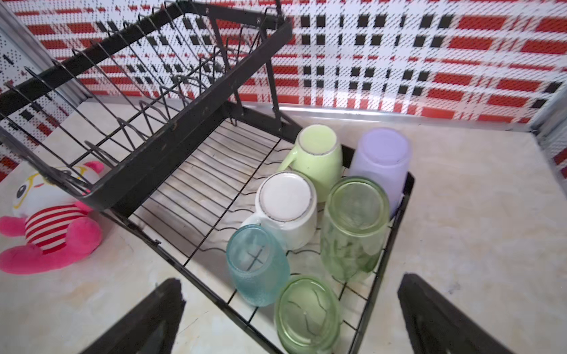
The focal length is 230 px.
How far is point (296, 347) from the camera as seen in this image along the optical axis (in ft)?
0.713

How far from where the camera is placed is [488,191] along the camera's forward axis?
1.301 ft

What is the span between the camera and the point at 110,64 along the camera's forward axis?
0.607m

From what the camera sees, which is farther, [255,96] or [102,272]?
[255,96]

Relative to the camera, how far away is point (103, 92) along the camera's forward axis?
0.691 metres

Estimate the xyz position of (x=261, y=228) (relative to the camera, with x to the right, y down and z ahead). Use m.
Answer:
(-0.026, 0.057, 0.275)

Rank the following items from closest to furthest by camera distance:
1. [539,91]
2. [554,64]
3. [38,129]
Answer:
[554,64] < [539,91] < [38,129]

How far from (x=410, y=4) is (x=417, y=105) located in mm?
210

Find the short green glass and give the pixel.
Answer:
(308,318)

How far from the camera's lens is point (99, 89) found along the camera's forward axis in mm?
684

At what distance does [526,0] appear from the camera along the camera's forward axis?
32.9 centimetres

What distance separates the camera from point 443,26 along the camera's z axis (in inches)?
15.23

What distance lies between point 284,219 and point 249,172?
0.182 m

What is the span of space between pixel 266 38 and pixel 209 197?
27.8cm

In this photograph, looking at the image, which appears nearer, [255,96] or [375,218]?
[375,218]

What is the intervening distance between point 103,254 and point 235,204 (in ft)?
0.779

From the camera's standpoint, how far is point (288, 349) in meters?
0.224

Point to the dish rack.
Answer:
(191, 133)

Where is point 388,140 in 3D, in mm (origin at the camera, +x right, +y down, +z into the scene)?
(131, -43, 275)
